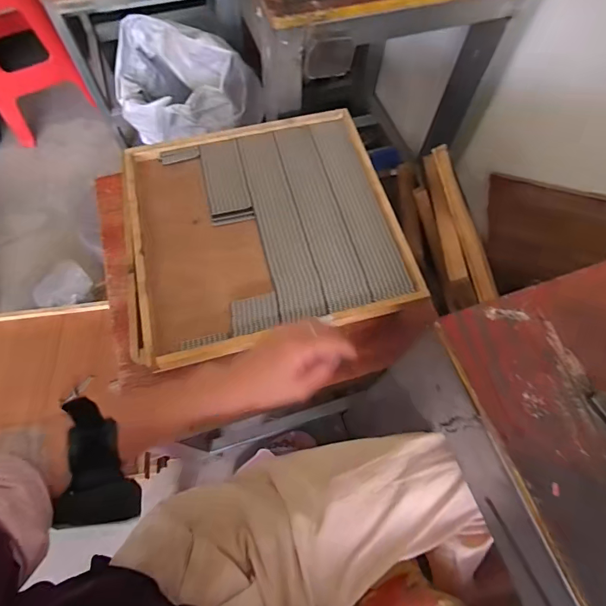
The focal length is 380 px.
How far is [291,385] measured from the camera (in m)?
0.354

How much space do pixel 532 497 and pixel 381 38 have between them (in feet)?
4.420

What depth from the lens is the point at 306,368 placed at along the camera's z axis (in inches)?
13.88

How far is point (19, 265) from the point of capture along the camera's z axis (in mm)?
1219

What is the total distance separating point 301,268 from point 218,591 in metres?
0.396

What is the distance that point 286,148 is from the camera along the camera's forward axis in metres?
0.672

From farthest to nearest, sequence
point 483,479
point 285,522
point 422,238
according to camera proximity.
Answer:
point 422,238
point 285,522
point 483,479

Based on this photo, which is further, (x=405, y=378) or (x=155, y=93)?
(x=155, y=93)

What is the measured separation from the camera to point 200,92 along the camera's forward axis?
2.933ft

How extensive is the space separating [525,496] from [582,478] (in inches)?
1.92

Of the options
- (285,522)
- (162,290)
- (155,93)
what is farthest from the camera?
(155,93)

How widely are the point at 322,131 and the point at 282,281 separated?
1.017ft

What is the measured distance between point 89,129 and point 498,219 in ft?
4.811

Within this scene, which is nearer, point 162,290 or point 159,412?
point 159,412

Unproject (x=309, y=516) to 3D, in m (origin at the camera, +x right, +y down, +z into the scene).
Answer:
(0.007, 0.241, 0.431)

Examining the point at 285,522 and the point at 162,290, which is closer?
the point at 285,522

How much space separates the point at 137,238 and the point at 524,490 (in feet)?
1.862

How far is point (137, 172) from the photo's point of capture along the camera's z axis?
2.117 ft

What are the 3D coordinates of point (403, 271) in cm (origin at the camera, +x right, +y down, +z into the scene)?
(14.9, -4.7, 56.9)

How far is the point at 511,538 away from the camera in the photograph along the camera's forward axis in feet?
1.167

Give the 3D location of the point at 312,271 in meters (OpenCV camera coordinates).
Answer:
(0.014, -0.048, 0.574)

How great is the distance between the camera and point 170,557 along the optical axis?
1.264 ft

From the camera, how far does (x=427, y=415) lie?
45.6cm
